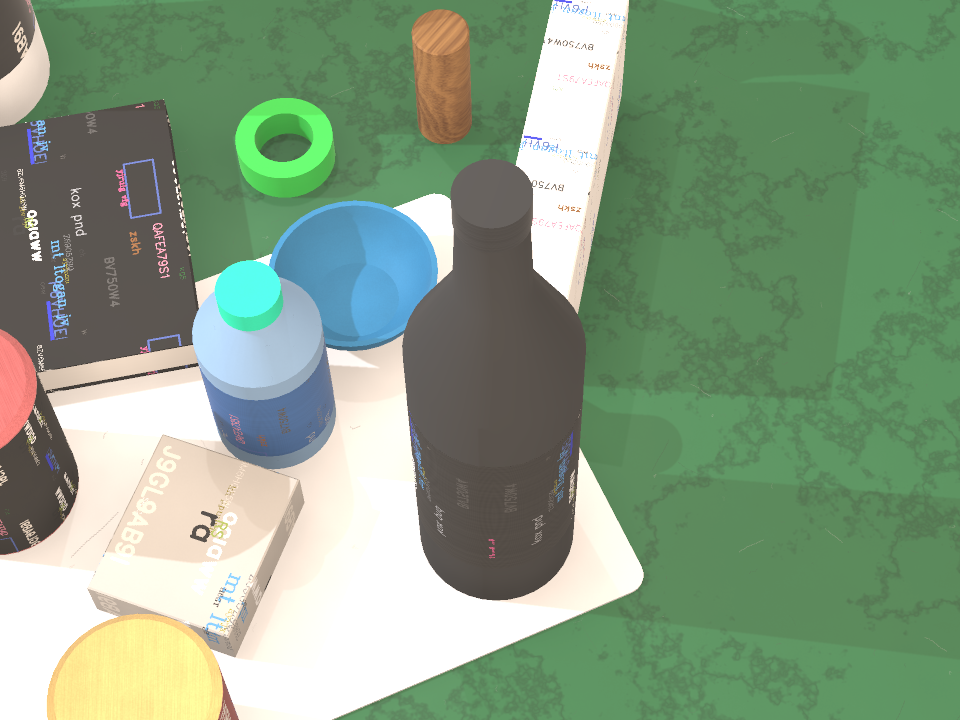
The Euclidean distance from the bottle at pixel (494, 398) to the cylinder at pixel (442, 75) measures 11.7 in.
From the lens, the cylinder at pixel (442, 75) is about 41.2 in away.
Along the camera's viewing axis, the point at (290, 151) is 43.4 in out.
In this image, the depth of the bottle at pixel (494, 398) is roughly 31.5 in.
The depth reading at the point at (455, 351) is 31.2 in.
